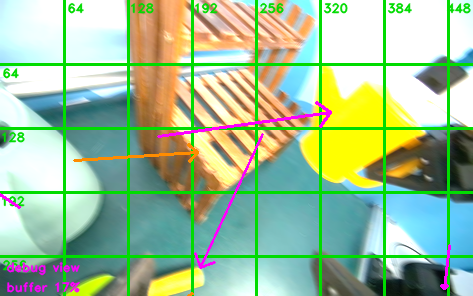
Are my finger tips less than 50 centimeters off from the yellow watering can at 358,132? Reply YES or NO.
YES
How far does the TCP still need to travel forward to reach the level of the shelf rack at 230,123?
20.9 centimeters
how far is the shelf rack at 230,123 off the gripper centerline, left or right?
left: 0.6 centimeters
